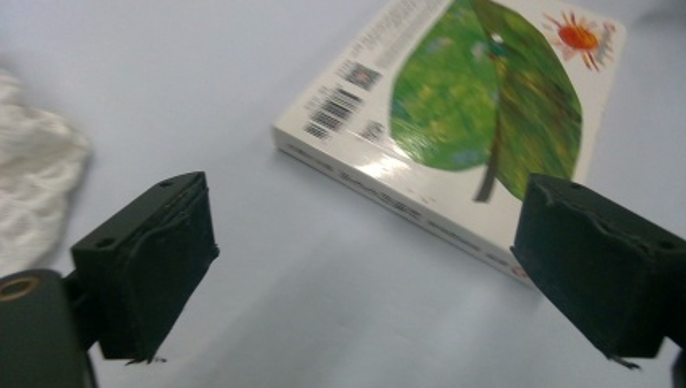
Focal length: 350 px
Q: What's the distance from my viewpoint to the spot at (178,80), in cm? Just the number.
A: 18.6
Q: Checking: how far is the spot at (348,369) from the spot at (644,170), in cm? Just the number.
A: 17.1
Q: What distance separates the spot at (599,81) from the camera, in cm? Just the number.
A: 18.4
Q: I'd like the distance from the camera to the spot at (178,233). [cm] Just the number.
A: 7.8
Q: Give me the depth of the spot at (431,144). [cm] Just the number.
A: 15.5
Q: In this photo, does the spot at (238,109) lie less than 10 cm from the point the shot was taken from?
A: No.
